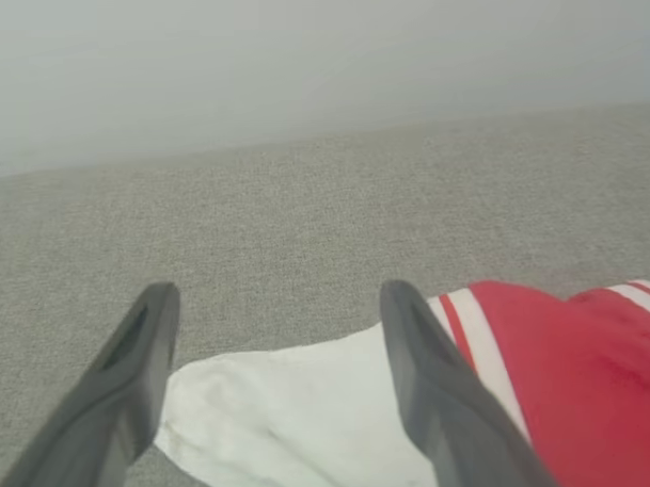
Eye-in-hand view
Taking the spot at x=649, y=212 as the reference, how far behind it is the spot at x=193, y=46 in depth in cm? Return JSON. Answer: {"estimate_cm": 21.8}
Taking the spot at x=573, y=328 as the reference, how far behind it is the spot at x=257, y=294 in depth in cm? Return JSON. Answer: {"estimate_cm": 5.3}
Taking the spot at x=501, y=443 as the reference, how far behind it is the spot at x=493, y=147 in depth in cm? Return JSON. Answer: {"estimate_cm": 26.1}
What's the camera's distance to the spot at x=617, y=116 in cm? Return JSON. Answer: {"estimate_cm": 35.6}
